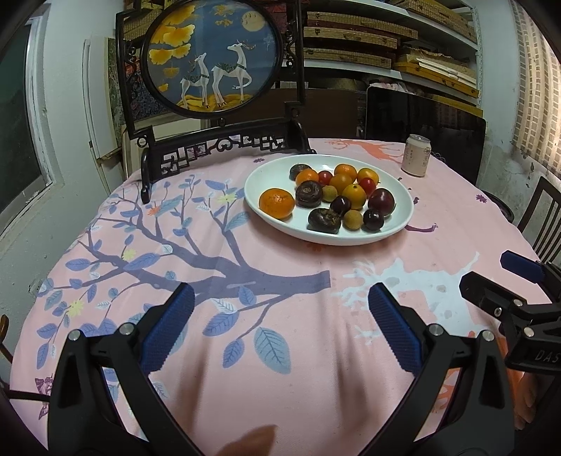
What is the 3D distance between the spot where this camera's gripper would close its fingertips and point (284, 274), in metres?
0.093

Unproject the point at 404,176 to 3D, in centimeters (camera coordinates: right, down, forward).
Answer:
(27.7, -10.2, 41.7)

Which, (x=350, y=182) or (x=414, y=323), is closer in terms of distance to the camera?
(x=414, y=323)

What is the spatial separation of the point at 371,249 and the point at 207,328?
7.98 inches

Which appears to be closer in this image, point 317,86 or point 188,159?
point 188,159

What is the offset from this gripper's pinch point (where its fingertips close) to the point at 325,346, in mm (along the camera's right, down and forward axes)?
(38, 70, 26)

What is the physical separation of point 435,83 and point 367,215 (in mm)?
1358

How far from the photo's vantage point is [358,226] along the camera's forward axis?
260mm

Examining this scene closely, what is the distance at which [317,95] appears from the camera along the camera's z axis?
3.337 ft

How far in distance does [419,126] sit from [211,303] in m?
1.394

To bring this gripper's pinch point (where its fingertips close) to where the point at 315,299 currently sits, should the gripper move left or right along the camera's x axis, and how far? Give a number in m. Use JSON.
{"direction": "right", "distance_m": 0.033}

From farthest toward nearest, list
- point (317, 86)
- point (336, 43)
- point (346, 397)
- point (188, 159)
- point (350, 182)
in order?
point (317, 86) > point (336, 43) > point (188, 159) > point (350, 182) > point (346, 397)

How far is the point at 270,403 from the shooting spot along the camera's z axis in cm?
11.8

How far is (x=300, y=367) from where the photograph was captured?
0.144 m

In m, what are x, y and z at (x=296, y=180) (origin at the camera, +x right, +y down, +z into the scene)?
(0.026, -0.068, 0.343)

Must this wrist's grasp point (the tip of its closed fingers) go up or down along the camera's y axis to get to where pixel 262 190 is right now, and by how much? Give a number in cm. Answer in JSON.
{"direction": "up", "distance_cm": 8.6}

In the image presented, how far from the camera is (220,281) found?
0.214 meters

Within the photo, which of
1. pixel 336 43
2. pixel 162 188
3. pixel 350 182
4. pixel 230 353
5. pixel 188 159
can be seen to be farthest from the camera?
pixel 336 43

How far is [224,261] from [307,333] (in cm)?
12.2

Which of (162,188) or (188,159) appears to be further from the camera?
(188,159)

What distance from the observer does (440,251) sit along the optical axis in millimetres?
235

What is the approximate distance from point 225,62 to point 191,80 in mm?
79

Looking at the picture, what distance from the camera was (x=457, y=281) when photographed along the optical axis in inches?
7.57

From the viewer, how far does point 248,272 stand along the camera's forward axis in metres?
0.223

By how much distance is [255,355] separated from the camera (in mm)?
151

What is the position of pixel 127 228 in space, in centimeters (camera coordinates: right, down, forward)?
(-25.7, 1.0, 29.7)

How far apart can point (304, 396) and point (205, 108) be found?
0.483m
